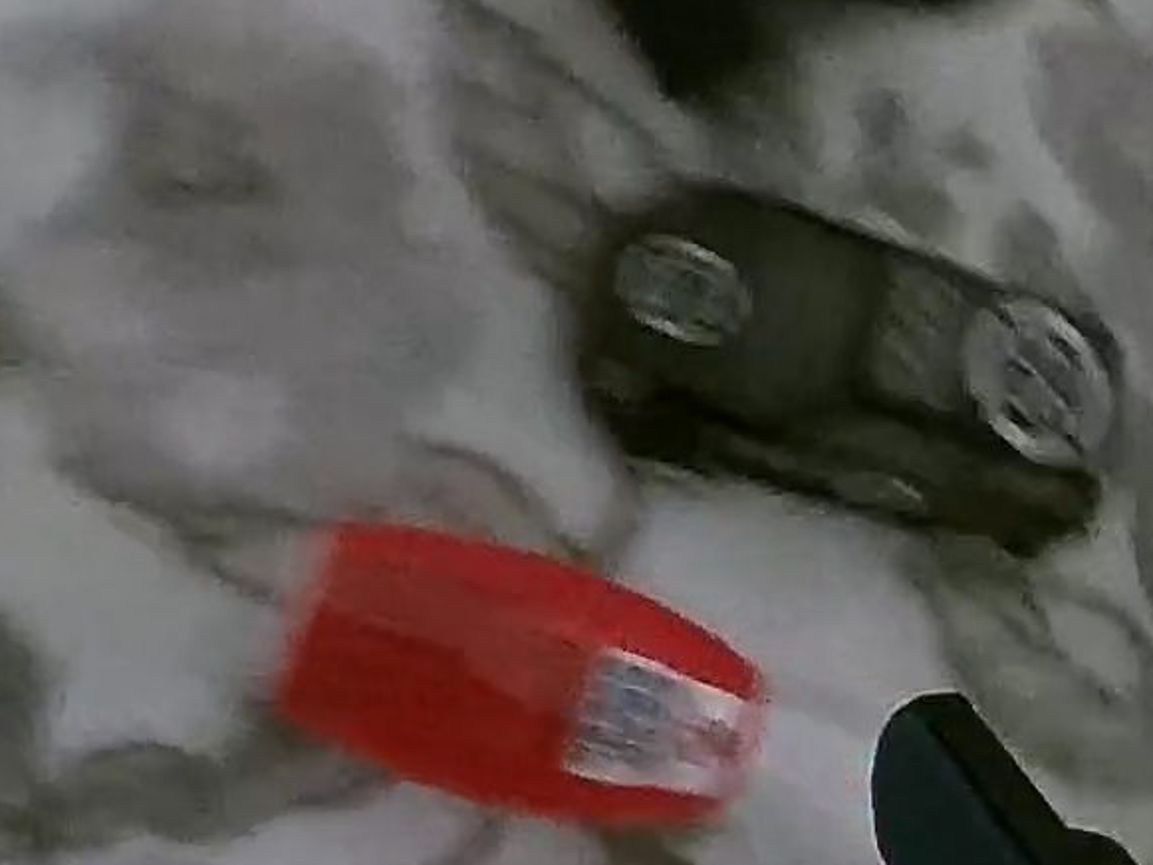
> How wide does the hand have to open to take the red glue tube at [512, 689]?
0.028 metres
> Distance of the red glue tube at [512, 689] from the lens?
0.124 metres
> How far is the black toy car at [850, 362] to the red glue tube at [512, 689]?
0.052 metres
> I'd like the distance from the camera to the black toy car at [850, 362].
0.130 metres
